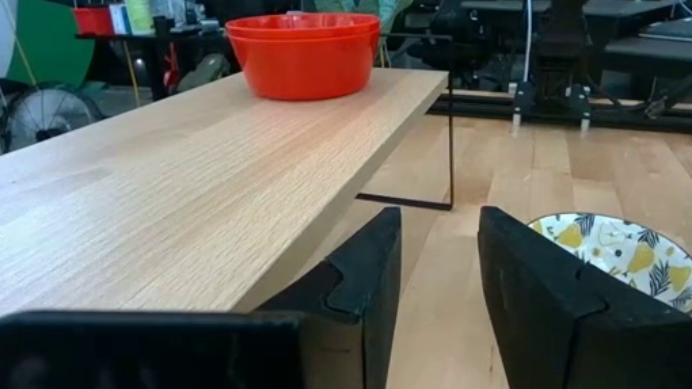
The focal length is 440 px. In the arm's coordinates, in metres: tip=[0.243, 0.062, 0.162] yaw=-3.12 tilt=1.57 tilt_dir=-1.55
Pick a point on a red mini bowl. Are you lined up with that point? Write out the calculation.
Red mini bowl: at (300, 69)
Spot straight below the gripper: (438, 346)
Error right in the picture ≈ -0.085 m
Error up in the picture ≈ 0.226 m
Picture right, in the arm's axes = (cos(yaw), sin(yaw)) = (cos(-3.12), sin(-3.12)) = (-1.000, -0.022)
Picture up, in the arm's axes = (-sin(yaw), cos(yaw)) = (0.022, -1.000)
Move = error right * picture right + error up * picture up = -0.085 * (-1.000, -0.022) + 0.226 * (0.022, -1.000) = (0.090, -0.224) m
New position = tip + move = (0.243, 0.062) + (0.090, -0.224) = (0.333, -0.162) m
Distance to move = sqrt(0.090^2 + (-0.224)^2) = 0.241 m
Lined up (within 0.02 m)? 0.241 >= 0.02, so no
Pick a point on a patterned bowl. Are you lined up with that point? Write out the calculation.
Patterned bowl: at (626, 248)
Spot straight below the gripper: (438, 346)
Error right in the picture ≈ 0.165 m
Error up in the picture ≈ 0.200 m
Picture right, in the arm's axes = (cos(yaw), sin(yaw)) = (cos(-3.12), sin(-3.12)) = (-1.000, -0.022)
Picture up, in the arm's axes = (-sin(yaw), cos(yaw)) = (0.022, -1.000)
Move = error right * picture right + error up * picture up = 0.165 * (-1.000, -0.022) + 0.200 * (0.022, -1.000) = (-0.161, -0.204) m
New position = tip + move = (0.243, 0.062) + (-0.161, -0.204) = (0.082, -0.142) m
Distance to move = sqrt((-0.161)^2 + (-0.204)^2) = 0.260 m
Lined up (within 0.02 m)? 0.260 >= 0.02, so no
